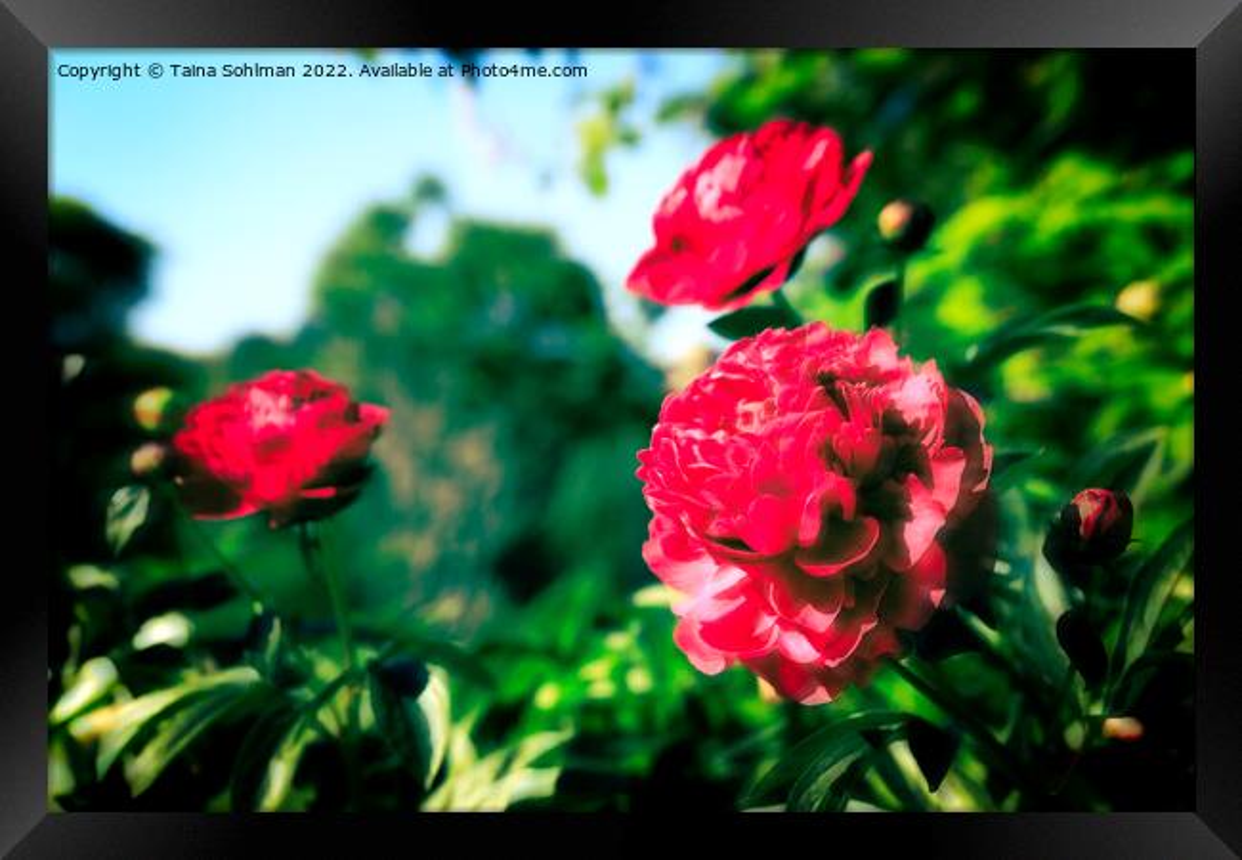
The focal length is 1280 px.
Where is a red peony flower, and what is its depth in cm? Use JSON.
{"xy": [807, 503], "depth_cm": 44.6}
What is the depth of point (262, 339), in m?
0.515
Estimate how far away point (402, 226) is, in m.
0.517
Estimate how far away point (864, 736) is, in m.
0.490
